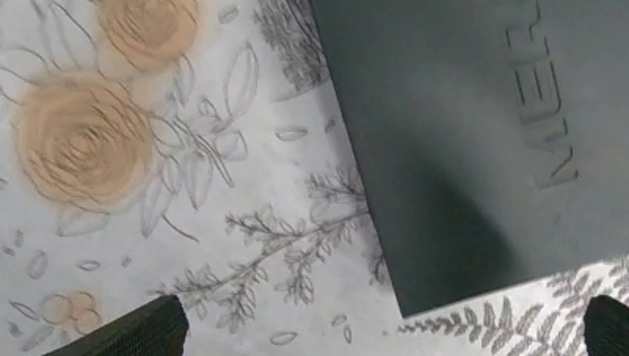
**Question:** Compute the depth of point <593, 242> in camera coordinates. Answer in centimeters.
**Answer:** approx. 17.3 cm

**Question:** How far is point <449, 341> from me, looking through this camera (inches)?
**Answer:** approx. 8.1 in

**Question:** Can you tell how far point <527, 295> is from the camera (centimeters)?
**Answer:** approx. 20.1 cm

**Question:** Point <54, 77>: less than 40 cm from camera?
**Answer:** yes

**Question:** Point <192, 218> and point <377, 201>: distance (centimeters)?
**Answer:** approx. 6.0 cm

